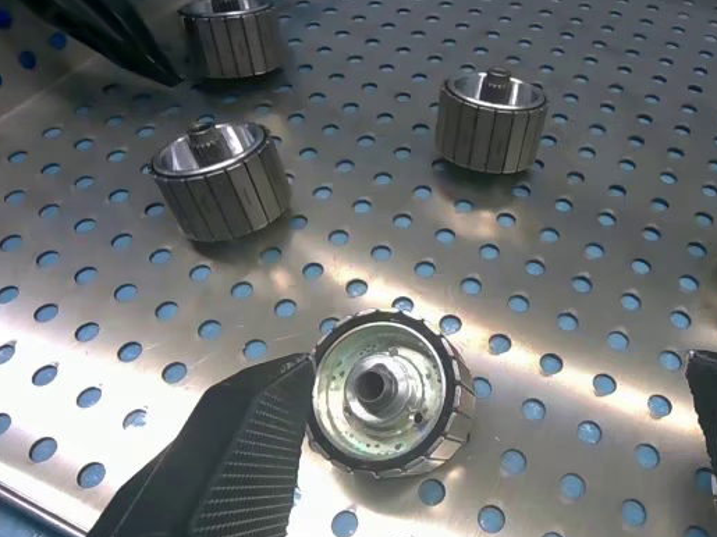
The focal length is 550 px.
Any idea how wide the shiny silver metal roller near (492, 113) is? Reply in plain English. Answer: Best guess: 37 millimeters.
What's the camera's distance to the shiny silver metal roller near (492, 113)? Reply in plain English. Answer: Roughly 183 millimeters from the viewpoint.
